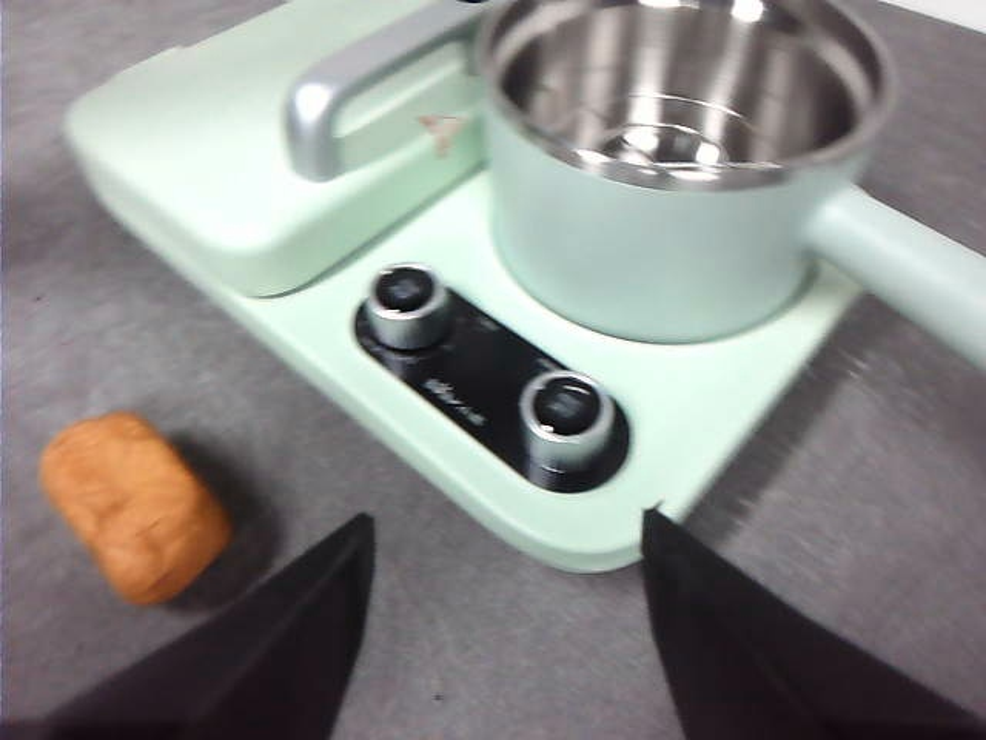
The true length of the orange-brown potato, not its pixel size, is 8.2 cm.
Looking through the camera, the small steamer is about 22.7 cm away.
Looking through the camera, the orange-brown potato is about 26.0 cm away.
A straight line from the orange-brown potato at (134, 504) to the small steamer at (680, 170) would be 22.9 cm long.
